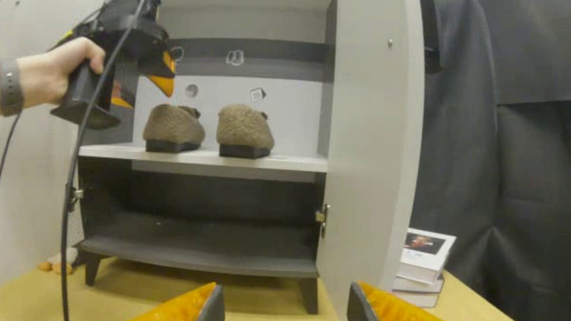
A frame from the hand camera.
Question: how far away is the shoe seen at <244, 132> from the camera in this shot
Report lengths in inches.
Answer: The camera is 15.8 in from the shoe seen at <244, 132>.

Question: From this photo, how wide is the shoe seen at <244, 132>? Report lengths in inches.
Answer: I'd put it at 3.1 in.

